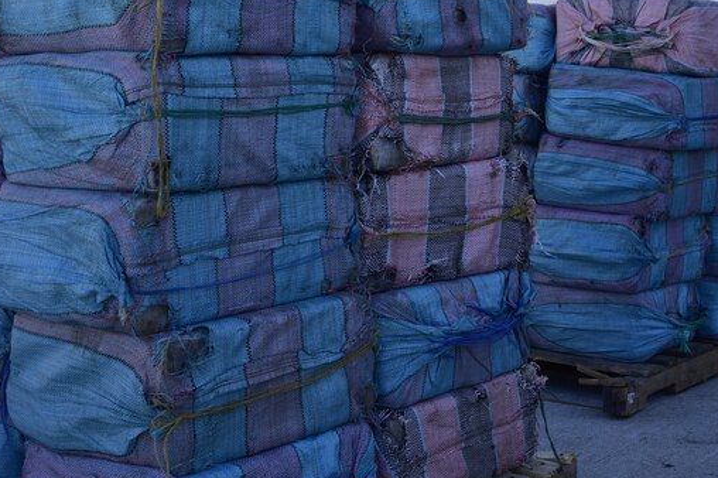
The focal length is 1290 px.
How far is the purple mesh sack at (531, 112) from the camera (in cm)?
543.4
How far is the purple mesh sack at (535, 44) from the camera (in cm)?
539.1
